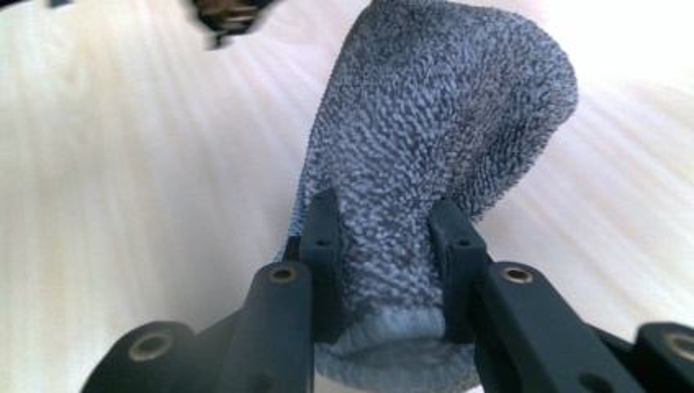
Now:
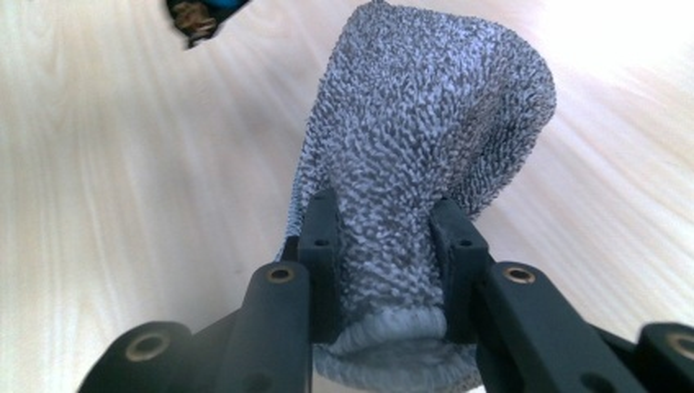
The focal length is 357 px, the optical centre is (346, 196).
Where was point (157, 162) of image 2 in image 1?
[184, 172]
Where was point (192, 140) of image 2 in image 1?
[219, 148]
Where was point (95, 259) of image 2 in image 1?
[123, 274]
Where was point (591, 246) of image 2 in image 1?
[655, 255]
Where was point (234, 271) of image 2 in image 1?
hidden
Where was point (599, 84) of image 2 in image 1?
[644, 83]
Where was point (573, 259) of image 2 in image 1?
[637, 269]
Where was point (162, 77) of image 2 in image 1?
[186, 85]
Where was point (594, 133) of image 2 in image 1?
[645, 134]
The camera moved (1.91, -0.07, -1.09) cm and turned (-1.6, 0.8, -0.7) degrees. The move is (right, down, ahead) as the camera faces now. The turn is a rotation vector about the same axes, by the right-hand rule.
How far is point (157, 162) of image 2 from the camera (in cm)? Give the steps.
Match in image 1: (184, 172)
Lens distortion: small
Without the rotation = (184, 172) rotated by (1.6, -0.8, 0.7) degrees = (178, 160)
Parallax in x = 178 - 157 = 21 px
Pixels from centre = 178 - 346 = -168 px
Depth = (focal length * move right - pixels from centre * move ahead) / parallax = (357 * 1.91 - (-168) * (-1.09)) / 21 = (681.87 - 183.12) / 21 = 498.75 / 21 = 23.8 cm
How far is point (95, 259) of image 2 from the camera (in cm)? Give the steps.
Match in image 1: (123, 274)
Lens distortion: small
Without the rotation = (123, 274) rotated by (1.6, -0.8, 0.7) degrees = (116, 261)
Parallax in x = 116 - 95 = 21 px
Pixels from centre = 116 - 346 = -230 px
Depth = (focal length * move right - pixels from centre * move ahead) / parallax = (357 * 1.91 - (-230) * (-1.09)) / 21 = (681.87 - 250.7) / 21 = 431.17 / 21 = 20.5 cm
